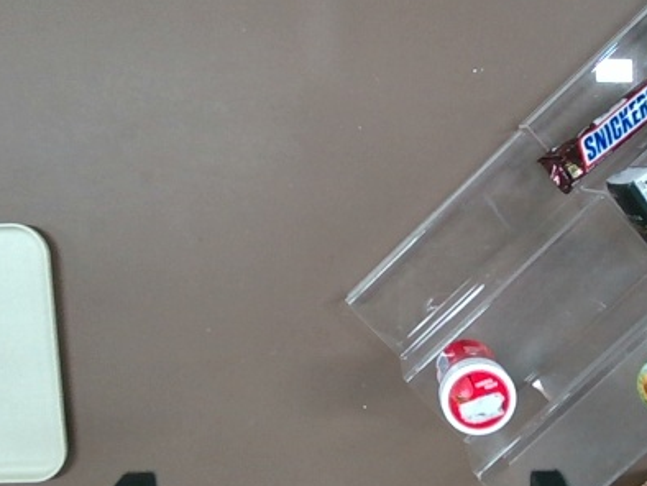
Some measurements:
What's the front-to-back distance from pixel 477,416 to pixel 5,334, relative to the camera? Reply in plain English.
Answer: 9.8 in.
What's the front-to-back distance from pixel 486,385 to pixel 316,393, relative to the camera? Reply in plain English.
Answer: 8.6 in.
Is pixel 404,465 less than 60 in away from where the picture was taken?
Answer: yep
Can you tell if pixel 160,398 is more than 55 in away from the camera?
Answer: nope
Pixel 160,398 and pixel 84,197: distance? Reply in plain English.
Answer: I'd say 8.1 in.
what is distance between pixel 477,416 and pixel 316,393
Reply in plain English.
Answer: Best guess: 9.6 in.
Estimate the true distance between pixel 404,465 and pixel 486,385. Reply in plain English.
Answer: It's about 9.9 in.
